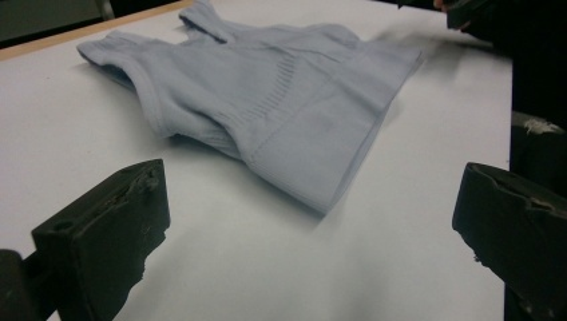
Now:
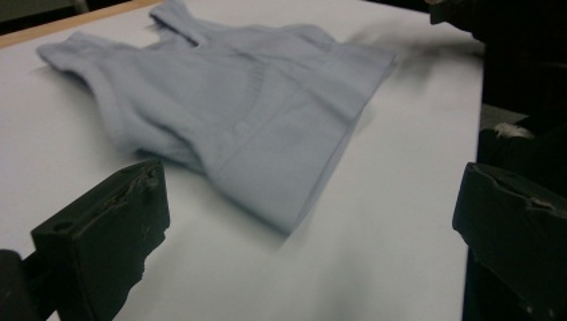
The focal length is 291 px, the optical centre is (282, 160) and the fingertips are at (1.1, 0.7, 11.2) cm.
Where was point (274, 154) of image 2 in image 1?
[307, 140]
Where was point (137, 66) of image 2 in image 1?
[172, 58]
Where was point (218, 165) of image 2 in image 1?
[253, 148]
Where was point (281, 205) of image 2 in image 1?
[315, 187]
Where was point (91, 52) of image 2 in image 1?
[129, 47]
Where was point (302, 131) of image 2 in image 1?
[333, 120]
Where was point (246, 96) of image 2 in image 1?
[277, 86]
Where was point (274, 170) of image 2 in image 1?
[307, 155]
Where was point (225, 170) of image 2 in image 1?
[259, 153]
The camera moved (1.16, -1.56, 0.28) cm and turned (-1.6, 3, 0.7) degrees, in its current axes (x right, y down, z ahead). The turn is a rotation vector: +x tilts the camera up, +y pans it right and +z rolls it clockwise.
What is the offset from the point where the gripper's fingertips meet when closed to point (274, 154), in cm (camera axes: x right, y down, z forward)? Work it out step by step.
Same point in image 1: (307, 140)
Lens distortion: small
With the camera's turn undone = (307, 140) rotated by (1.6, -3, -0.7) degrees = (291, 132)
Shift in y = 132 - 154 = -22 px
Pixels from centre = 132 - 160 = -28 px
Depth = (focal length · move down - pixels from centre · move ahead) / shift = (291 · (-1.56) - (-28) · 0.28) / (-22) = (-453.96 - (-7.84)) / (-22) = -446.12 / (-22) = 20.3 cm
Right of the camera = (x - centre x) · depth / focal length = (274 - 282) · 20.3 / 291 = -0.6 cm
Down from the camera = (y - centre y) · depth / focal length = (154 - 160) · 20.3 / 291 = -0.4 cm
From the fingertips = (right, down, depth) - fingertips = (-0.6, -0.4, 20.3) - (1.1, 0.7, 11.2) = (-1.7, -1.1, 9.1) cm
Between the fingers? no
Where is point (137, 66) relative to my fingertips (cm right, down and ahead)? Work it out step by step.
Same point in image 1: (172, 58)
Lens distortion: small
With the camera's turn undone = (172, 58) rotated by (1.6, -3, -0.7) degrees = (152, 48)
Shift in y = 48 - 66 = -18 px
Pixels from centre = 48 - 160 = -112 px
Depth = (focal length · move down - pixels from centre · move ahead) / shift = (291 · (-1.56) - (-112) · 0.28) / (-18) = (-453.96 - (-31.36)) / (-18) = -422.6 / (-18) = 23.5 cm
Right of the camera = (x - centre x) · depth / focal length = (137 - 282) · 23.5 / 291 = -11.7 cm
Down from the camera = (y - centre y) · depth / focal length = (66 - 160) · 23.5 / 291 = -7.6 cm
From the fingertips = (right, down, depth) - fingertips = (-11.7, -7.6, 23.5) - (1.1, 0.7, 11.2) = (-12.8, -8.3, 12.3) cm
Between the fingers? no
